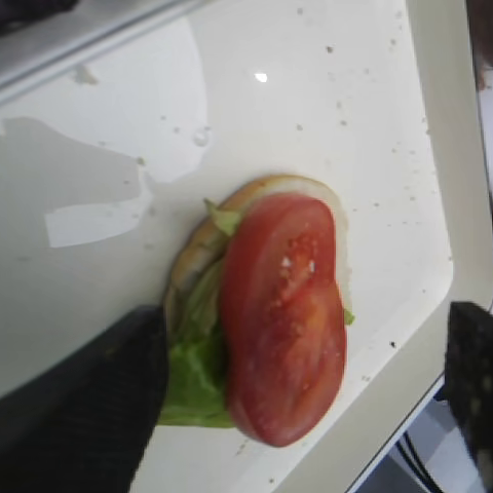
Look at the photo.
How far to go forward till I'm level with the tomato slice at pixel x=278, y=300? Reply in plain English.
In the pointing direction, the distance still to close between the jaws and the tomato slice at pixel x=278, y=300 is 47 mm.
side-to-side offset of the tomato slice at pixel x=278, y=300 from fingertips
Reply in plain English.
Relative to the jaws, the side-to-side position of the tomato slice at pixel x=278, y=300 is 9 mm left.
